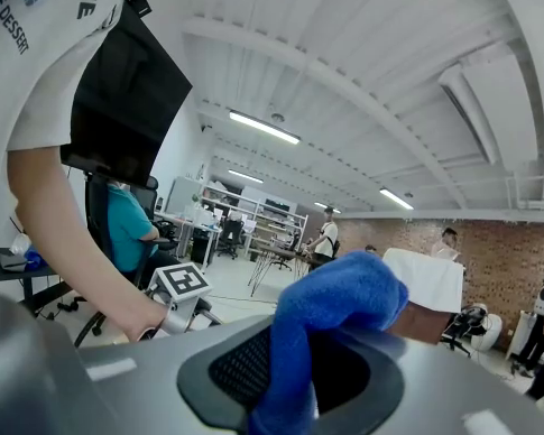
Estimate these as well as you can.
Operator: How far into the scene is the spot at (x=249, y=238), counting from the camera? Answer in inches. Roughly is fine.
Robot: 187in.
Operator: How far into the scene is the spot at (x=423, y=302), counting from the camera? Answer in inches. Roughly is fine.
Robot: 21in.
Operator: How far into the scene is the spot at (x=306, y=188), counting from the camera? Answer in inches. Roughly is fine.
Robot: 193in.
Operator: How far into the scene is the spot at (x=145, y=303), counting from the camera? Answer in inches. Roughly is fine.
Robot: 7in.
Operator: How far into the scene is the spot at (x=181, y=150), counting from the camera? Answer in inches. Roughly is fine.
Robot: 120in.
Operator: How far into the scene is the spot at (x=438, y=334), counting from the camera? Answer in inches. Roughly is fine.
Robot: 18in.
